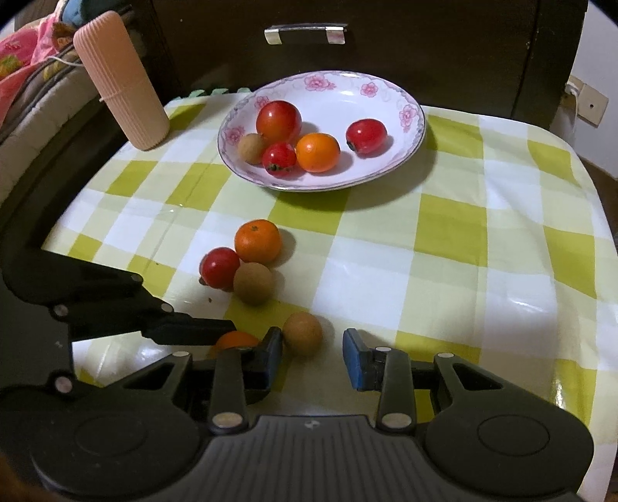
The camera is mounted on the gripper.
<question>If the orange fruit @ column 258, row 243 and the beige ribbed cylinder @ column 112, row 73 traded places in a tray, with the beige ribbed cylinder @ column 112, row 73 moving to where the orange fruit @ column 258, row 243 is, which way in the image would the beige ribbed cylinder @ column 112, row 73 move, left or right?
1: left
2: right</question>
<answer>2: right</answer>
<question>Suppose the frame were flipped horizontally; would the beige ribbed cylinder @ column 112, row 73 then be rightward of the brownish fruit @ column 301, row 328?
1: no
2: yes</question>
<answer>2: yes</answer>
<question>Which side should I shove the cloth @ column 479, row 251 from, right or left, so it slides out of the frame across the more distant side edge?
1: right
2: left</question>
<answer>1: right</answer>
